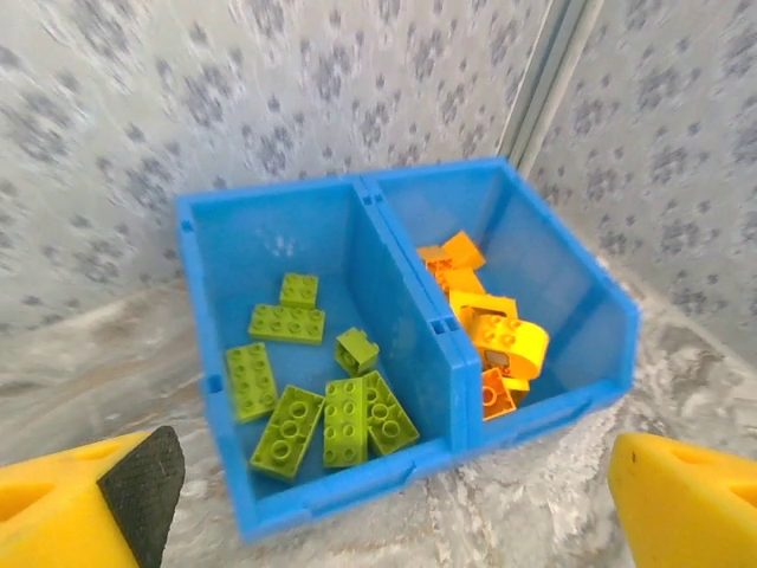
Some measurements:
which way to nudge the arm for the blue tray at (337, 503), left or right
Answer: left
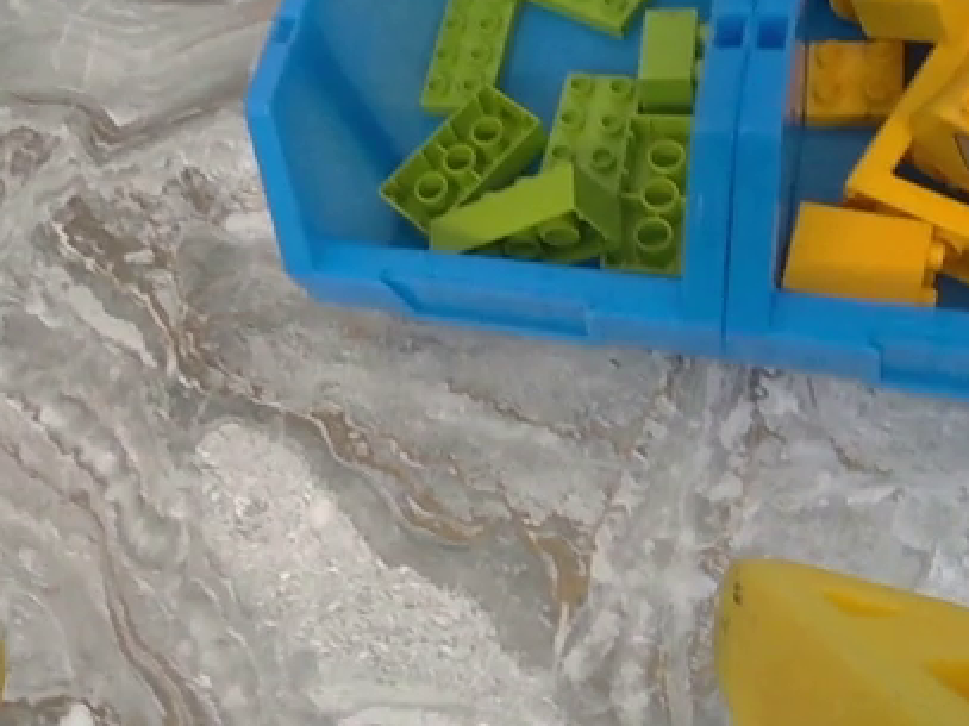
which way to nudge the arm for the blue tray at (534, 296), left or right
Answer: right
